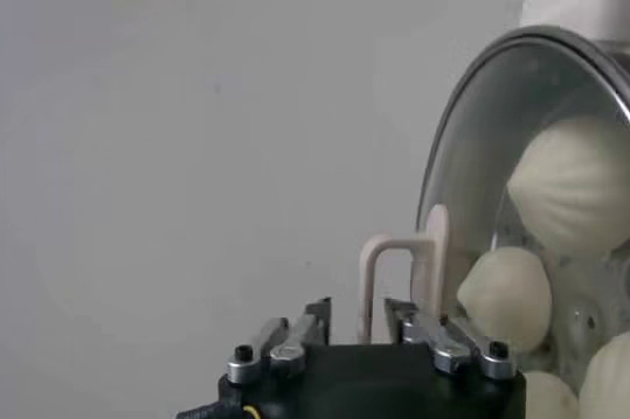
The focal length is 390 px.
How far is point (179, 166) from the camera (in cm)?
51.3
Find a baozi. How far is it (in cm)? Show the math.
Pixel: (581, 188)
Edges: (551, 126), (613, 249)
Size in the image = √((613 − 551)² + (249 − 126)²) = 138 px
Actual size ≈ 7.2 cm
Depth = focal length × actual size / size in the image = 390 × 7.2 / 138 = 20.3 cm
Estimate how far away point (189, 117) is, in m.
0.51
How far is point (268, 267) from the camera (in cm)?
52.8
